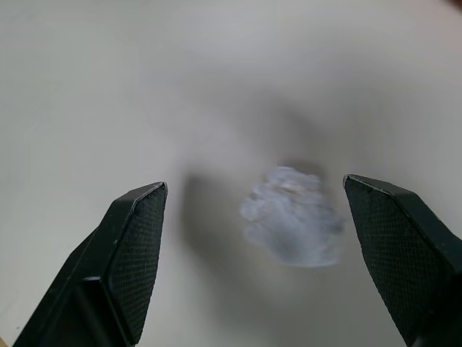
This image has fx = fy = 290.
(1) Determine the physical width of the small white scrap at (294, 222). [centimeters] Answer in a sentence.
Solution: The estimated width of the small white scrap at (294, 222) is 4.0 centimeters.
